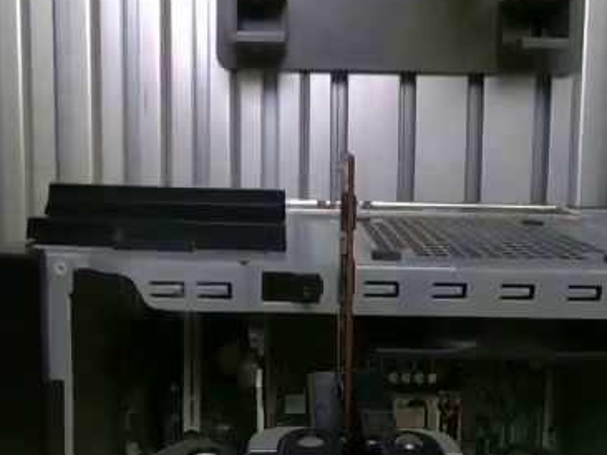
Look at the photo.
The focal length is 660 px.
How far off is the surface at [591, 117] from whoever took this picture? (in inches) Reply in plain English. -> Estimated at 14.8 inches.
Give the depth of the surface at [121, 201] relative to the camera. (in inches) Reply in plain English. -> Looks like 9.4 inches.
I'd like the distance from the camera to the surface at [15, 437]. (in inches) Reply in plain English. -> Depth: 8.6 inches.
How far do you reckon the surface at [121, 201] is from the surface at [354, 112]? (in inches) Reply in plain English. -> It's about 6.9 inches.
